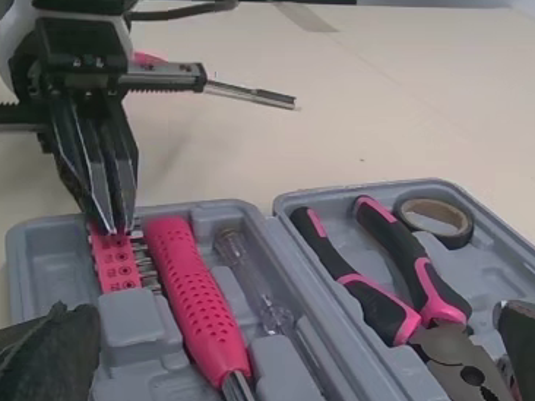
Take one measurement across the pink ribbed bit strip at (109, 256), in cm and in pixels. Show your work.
Physical span ≈ 1.7 cm
Opposite edges: (94, 260), (133, 252)
Span in the image = sqrt((133 - 94)^2 + (260 - 252)^2) = 40 px
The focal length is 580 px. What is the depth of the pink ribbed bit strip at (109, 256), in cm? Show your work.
Depth = focal length * physical span / span in the image = 580 * 1.7 / 40 = 24.6 cm
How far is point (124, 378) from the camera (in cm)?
20.8
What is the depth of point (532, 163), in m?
0.436
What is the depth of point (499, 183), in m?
0.399
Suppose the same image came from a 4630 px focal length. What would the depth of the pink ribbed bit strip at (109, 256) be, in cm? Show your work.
Depth = focal length * physical span / span in the image = 4630 * 1.7 / 40 = 196.8 cm
